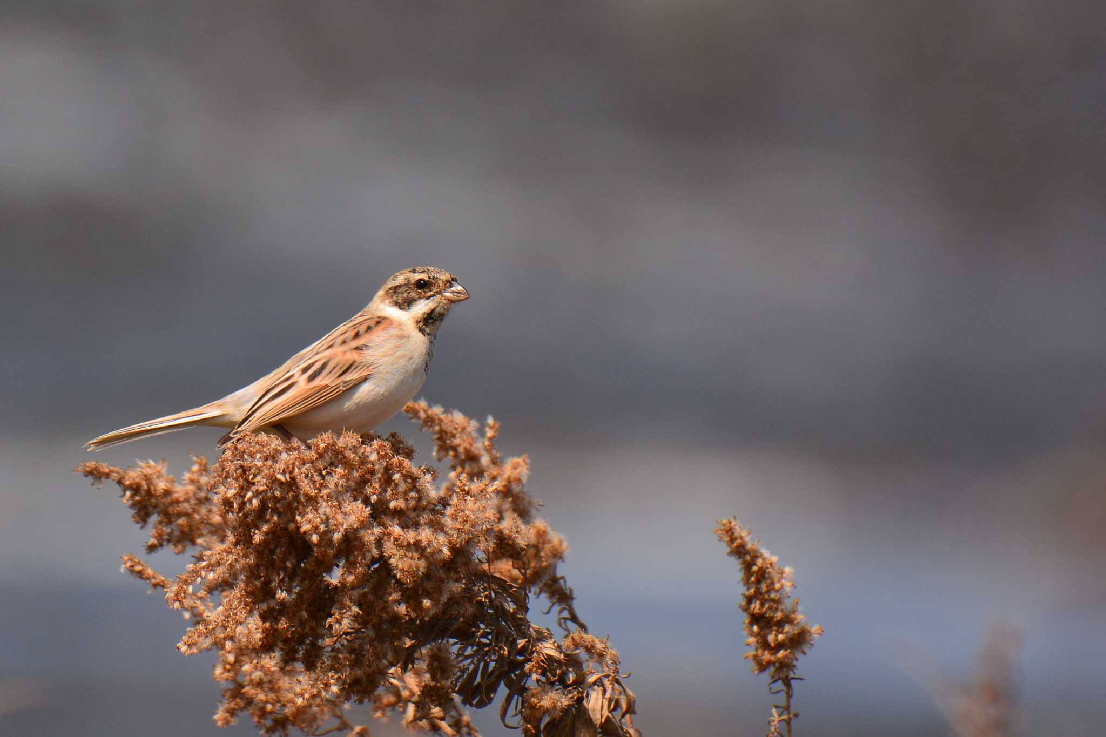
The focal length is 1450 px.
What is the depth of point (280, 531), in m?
0.344
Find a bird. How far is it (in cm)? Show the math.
Position in the image: (334, 369)
Endpoints: (88, 448), (467, 296)
Apparent size = √((467 - 88)² + (448 - 296)²) = 408 px
Actual size ≈ 13.8 cm
Depth = focal length · actual size / apparent size = 1450 · 13.8 / 408 = 49.0 cm
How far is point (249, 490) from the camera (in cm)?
34.2
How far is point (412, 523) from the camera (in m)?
0.344
